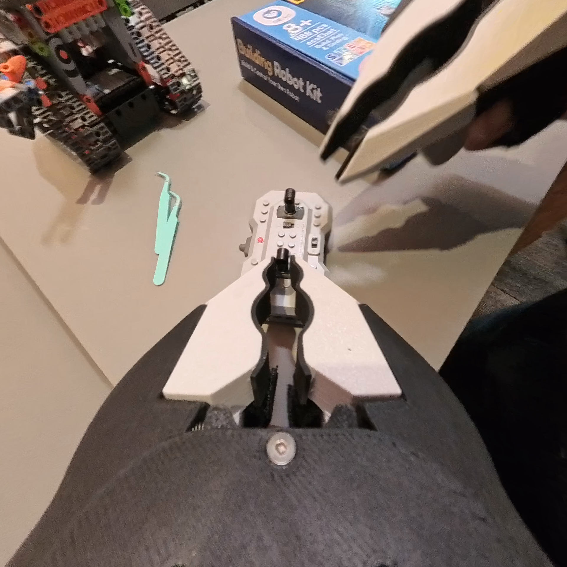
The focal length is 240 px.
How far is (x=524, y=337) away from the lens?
183 millimetres

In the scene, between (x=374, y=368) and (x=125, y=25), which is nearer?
(x=374, y=368)

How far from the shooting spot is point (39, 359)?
0.589 feet

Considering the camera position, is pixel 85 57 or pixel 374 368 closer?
pixel 374 368

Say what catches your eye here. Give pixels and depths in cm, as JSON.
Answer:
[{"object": "grey controller", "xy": [290, 236], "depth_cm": 16.9}, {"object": "table", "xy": [92, 276], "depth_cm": 20.5}, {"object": "blue box", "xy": [282, 61], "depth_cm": 24.5}]

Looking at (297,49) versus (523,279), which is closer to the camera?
(297,49)

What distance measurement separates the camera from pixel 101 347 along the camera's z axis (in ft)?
0.589

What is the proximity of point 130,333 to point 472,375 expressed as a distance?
280 mm

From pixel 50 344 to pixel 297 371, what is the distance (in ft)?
0.703

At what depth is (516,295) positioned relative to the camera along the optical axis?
1.167 meters

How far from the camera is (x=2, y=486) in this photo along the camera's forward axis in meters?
0.150

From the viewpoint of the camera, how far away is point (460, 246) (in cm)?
20.1

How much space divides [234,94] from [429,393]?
0.374m

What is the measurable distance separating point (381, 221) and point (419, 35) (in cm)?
12.1

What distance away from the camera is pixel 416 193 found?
226mm

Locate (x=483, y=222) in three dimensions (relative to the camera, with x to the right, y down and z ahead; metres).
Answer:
(0.176, -0.053, 0.209)

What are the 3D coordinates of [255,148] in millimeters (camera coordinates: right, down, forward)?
(-30, -148, 261)

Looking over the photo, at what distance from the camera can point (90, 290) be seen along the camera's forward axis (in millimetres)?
199
